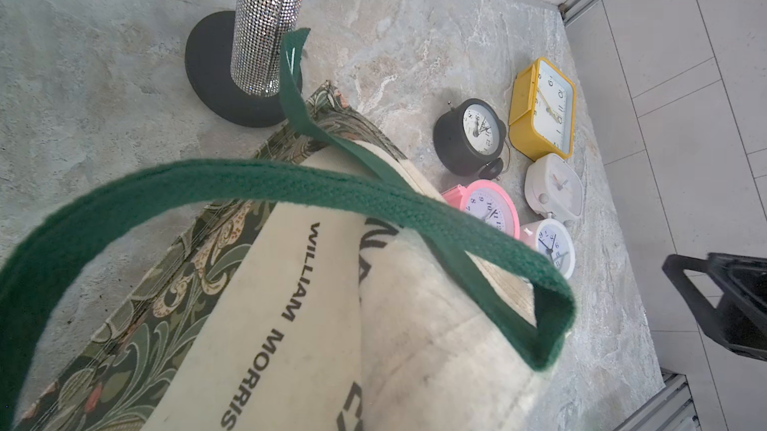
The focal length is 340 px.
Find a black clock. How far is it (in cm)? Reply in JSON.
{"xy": [468, 128], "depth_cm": 44.3}
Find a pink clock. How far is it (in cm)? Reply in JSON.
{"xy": [482, 197], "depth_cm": 44.7}
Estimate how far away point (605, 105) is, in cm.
67.4
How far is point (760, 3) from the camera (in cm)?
49.0
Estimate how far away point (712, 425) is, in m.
0.594
